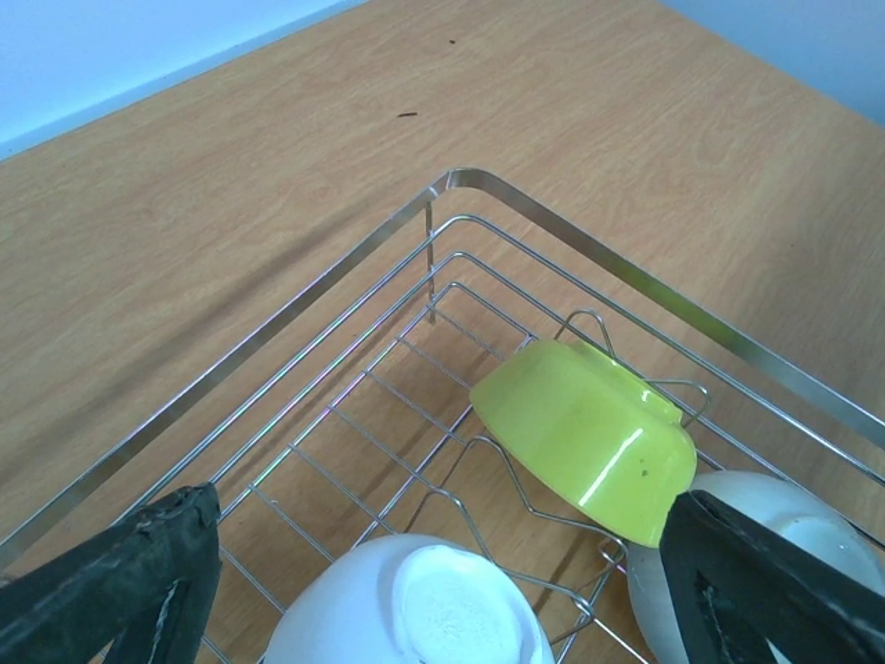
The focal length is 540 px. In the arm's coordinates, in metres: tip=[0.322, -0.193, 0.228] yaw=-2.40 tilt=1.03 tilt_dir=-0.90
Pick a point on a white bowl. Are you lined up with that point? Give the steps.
White bowl: at (415, 609)
Spot straight below the gripper: (405, 592)
Gap right in the picture ≈ 0.003 m
Gap up in the picture ≈ -0.004 m
Picture right, in the arm's axes = (cos(yaw), sin(yaw)) = (cos(-2.40), sin(-2.40)) = (-0.737, -0.675)
Picture up, in the arm's axes = (-sin(yaw), cos(yaw)) = (0.675, -0.737)
Move = gap right * picture right + gap up * picture up = 0.003 * (-0.737, -0.675) + (-0.004) * (0.675, -0.737) = (-0.005, 0.001) m
Goal = tip + move = (0.322, -0.193) + (-0.005, 0.001) = (0.317, -0.192) m
Length of the move = sqrt((-0.005)^2 + 0.001^2) = 0.005 m
Lined up (within 0.02 m)? 0.005 < 0.02, so yes
